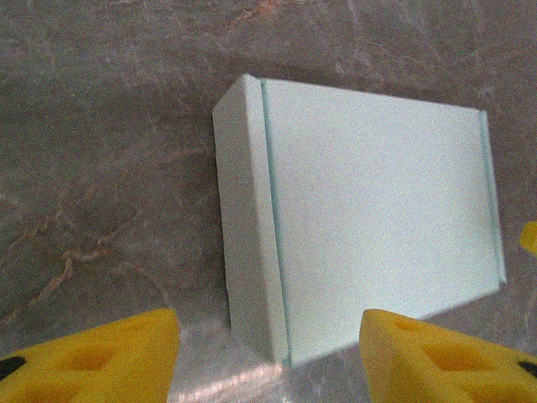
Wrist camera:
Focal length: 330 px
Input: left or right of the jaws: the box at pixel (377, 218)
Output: right
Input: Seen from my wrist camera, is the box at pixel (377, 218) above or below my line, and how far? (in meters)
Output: 0.005 m up
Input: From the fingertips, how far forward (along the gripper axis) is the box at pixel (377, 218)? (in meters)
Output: 0.054 m
